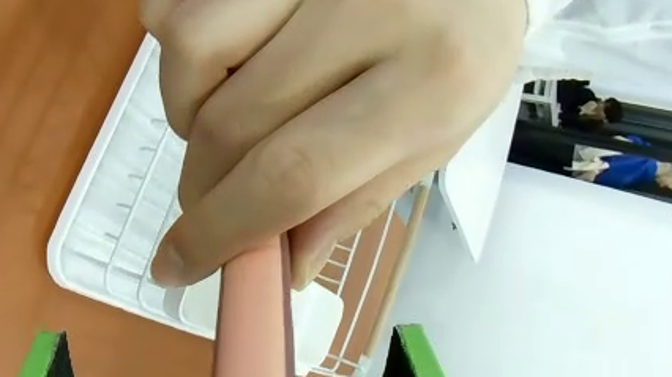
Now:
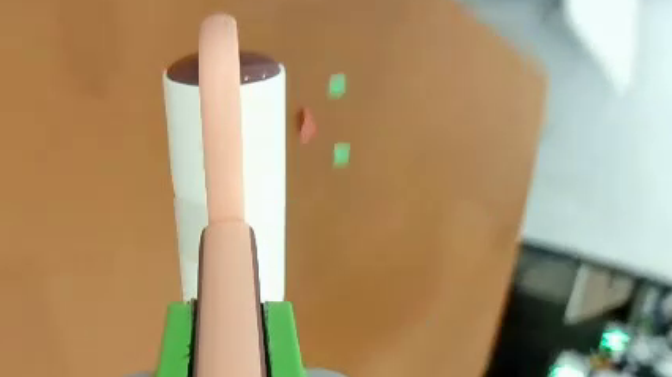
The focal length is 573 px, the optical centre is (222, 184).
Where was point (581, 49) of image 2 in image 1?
[438, 224]
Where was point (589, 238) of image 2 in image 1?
out of view
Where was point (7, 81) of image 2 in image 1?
[8, 113]
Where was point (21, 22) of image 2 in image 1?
[34, 67]
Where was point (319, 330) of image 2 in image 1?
out of view
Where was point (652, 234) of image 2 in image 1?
out of view
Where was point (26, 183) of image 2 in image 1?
out of view
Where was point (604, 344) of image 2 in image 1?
out of view
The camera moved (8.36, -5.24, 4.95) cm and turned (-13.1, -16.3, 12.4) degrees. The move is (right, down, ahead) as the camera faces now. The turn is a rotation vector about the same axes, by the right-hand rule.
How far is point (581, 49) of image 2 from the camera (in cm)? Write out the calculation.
Same point in image 1: (438, 224)
Lens distortion: too large to triangulate
Estimated depth ≈ 130.7 cm
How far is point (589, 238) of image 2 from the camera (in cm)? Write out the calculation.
Same point in image 1: out of view, so can't triangulate
Estimated depth ≈ 129.9 cm
